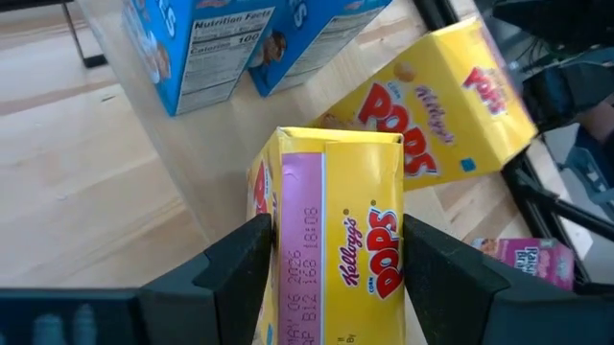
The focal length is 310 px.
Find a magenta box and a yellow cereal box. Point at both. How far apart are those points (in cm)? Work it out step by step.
Magenta box: at (540, 257), depth ~ 42.1 cm
Yellow cereal box: at (324, 175), depth ~ 9.2 cm
Offset in the image plane ~ 33.2 cm
Depth offset = 42.1 - 9.2 = 32.9 cm
Distance = sqrt(offset in the image plane**2 + depth offset**2) = sqrt(33.2**2 + 32.9**2) = 46.7 cm
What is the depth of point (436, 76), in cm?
14.7
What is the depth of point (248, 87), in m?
0.229
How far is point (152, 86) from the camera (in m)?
0.199
